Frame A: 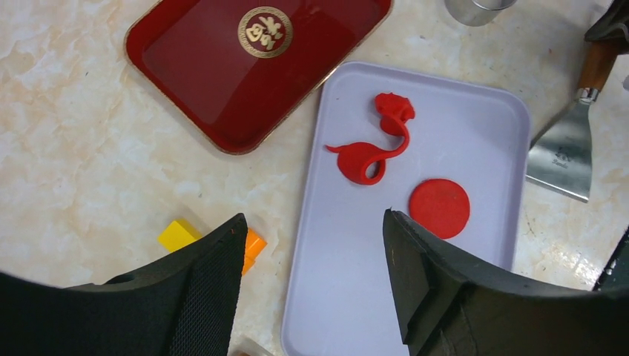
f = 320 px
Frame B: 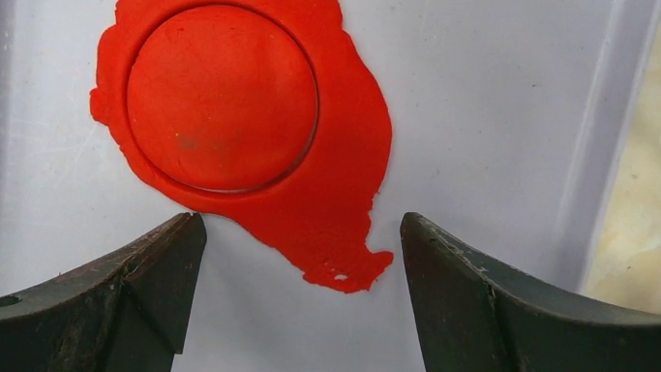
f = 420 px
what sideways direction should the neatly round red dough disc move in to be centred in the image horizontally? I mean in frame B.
right
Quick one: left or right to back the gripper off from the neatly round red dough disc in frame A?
left
